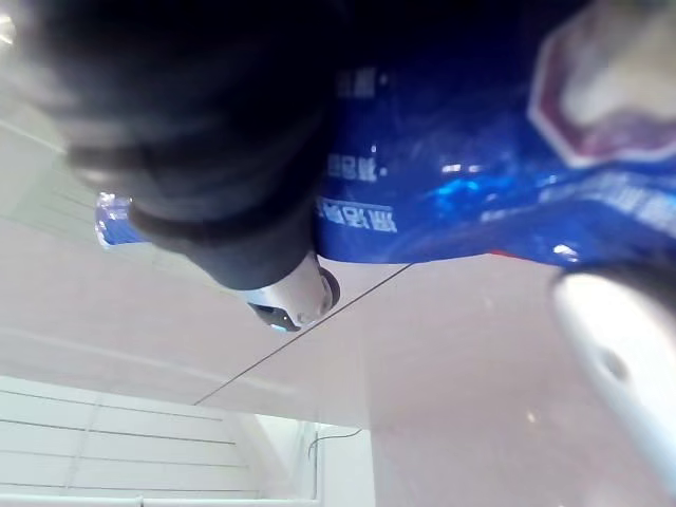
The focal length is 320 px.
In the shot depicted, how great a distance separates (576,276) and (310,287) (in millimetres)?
86

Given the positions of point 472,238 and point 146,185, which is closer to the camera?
point 146,185

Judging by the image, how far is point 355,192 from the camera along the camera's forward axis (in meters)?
0.085

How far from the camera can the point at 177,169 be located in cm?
6.6

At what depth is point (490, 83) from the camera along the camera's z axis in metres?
0.061

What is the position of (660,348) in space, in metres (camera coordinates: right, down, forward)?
(0.070, 0.018, 0.066)

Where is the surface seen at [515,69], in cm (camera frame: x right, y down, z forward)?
(3.4, -3.5, 5.8)

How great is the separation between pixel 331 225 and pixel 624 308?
7.1 centimetres

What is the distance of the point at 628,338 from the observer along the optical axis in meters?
0.071

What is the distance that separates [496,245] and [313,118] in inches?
2.26

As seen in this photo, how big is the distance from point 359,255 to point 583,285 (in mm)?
56

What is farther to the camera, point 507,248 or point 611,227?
point 507,248

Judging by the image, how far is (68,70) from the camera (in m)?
0.049

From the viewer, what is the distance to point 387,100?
0.070 m

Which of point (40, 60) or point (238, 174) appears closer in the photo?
point (40, 60)

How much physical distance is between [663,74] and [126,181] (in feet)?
0.310

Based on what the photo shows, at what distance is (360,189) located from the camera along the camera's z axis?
0.089 m

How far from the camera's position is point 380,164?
80 millimetres

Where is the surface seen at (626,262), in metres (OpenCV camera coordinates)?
(0.063, 0.000, 0.067)

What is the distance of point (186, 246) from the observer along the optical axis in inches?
3.44
